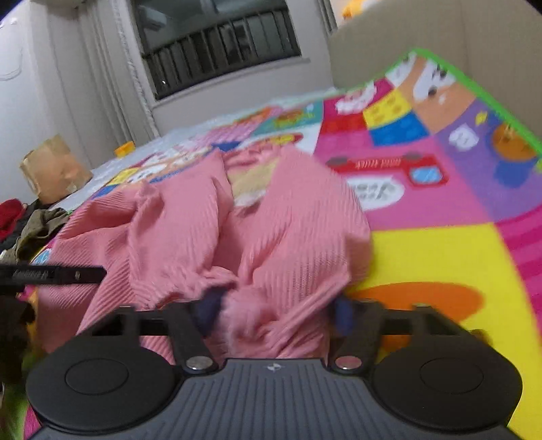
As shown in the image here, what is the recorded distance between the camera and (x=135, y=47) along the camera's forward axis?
5.363ft

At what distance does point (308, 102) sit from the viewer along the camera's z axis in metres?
0.707

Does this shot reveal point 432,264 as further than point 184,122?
No

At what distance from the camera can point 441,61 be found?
0.297 meters

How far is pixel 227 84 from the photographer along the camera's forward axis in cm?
190.3

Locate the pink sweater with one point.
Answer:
(210, 230)

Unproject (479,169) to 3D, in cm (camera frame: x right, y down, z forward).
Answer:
(23.1, -6.8, 21.0)

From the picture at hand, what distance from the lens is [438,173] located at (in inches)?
9.75

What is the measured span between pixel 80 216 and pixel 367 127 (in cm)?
47.1

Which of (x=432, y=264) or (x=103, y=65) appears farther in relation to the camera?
(x=103, y=65)

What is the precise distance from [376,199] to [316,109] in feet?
1.596

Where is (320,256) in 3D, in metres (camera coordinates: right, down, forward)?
(0.023, 0.013, 0.125)

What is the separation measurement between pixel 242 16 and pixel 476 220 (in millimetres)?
2390

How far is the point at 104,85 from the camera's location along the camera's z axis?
1.710m

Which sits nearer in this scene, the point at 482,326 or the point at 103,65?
the point at 482,326

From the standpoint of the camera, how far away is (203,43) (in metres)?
1.758

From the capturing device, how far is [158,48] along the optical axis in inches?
68.09

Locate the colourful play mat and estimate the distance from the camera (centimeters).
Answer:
[440, 257], 16.1 centimeters

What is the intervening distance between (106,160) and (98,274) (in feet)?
7.642
